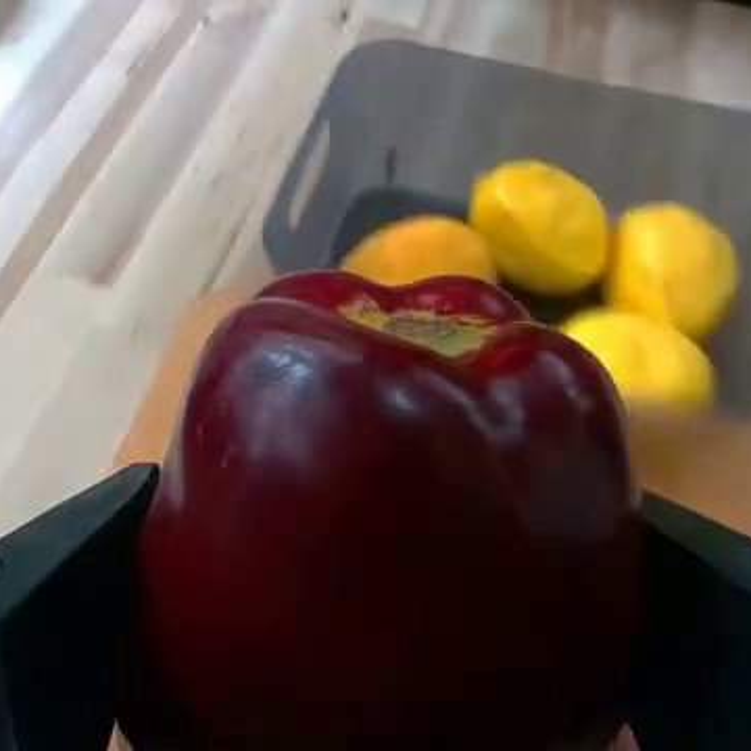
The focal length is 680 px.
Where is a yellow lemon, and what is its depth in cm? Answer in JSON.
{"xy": [535, 211], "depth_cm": 29.1}
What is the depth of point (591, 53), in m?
0.413
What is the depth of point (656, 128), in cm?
28.7
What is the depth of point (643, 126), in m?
0.288
